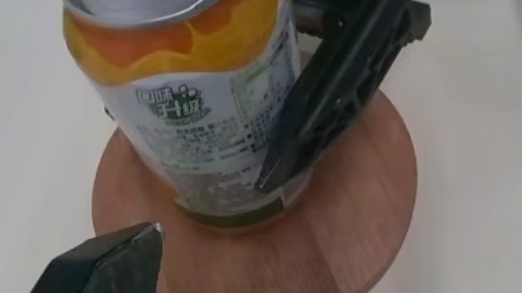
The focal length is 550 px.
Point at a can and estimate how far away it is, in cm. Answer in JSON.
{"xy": [178, 21], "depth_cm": 13.7}
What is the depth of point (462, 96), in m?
0.26
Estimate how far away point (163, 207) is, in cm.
23.6
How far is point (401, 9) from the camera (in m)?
0.18
